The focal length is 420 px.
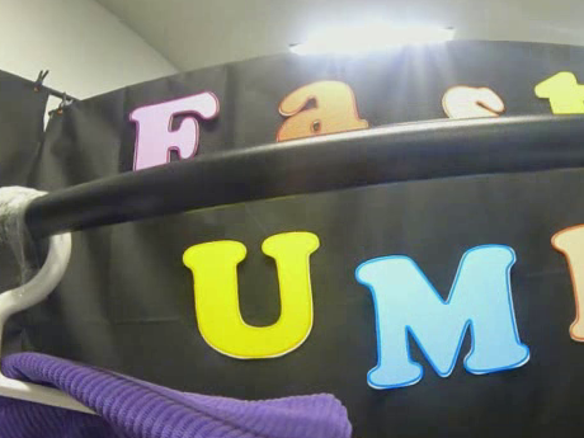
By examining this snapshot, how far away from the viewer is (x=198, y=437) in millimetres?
100

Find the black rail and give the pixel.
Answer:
[429,152]

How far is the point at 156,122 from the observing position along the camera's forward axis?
1.128 meters

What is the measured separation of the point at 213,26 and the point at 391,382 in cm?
279.6

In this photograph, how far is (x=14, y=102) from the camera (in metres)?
1.127

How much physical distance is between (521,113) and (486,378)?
2.493ft

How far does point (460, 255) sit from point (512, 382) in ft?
1.133

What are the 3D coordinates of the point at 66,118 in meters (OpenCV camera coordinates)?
(-0.792, -0.418, 1.239)

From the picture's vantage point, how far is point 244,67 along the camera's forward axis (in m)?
1.152

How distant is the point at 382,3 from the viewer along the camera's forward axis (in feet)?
7.779

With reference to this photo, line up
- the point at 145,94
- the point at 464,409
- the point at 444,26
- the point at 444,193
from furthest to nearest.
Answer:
the point at 444,26
the point at 145,94
the point at 444,193
the point at 464,409

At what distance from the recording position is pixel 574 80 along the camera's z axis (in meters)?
0.920

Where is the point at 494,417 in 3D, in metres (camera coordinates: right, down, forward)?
(0.436, 0.480, 0.704)

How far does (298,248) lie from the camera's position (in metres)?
0.908

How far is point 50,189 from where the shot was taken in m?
1.116

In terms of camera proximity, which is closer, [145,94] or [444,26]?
[145,94]

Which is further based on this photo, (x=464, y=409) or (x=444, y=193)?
(x=444, y=193)

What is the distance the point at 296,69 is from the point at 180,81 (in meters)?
0.365
